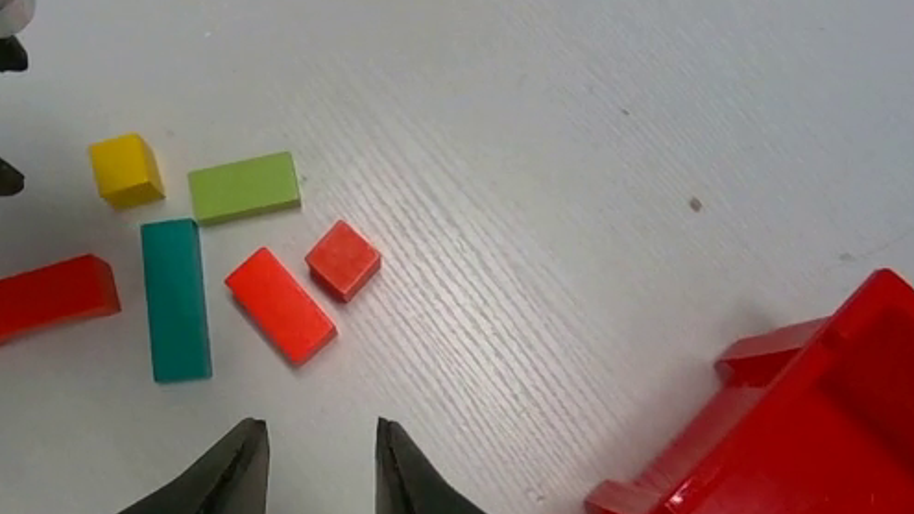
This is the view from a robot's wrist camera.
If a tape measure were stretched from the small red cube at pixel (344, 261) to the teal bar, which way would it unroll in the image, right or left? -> Left
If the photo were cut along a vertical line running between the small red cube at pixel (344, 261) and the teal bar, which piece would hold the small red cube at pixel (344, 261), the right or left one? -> Right
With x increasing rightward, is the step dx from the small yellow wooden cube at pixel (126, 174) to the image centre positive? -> Yes
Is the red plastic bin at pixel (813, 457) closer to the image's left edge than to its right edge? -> No
